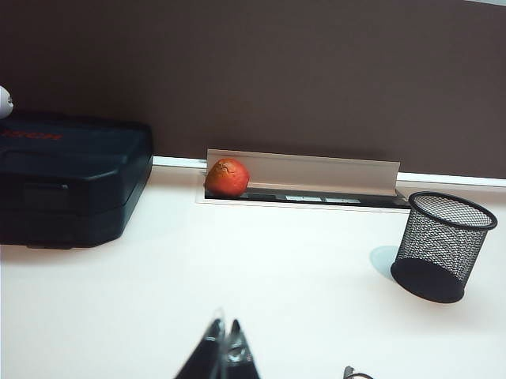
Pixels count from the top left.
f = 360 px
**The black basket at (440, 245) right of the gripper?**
Yes

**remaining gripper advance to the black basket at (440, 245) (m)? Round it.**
About 0.24 m

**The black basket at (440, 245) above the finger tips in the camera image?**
Yes

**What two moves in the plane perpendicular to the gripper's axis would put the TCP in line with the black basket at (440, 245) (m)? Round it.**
0.20 m right; 0.16 m down

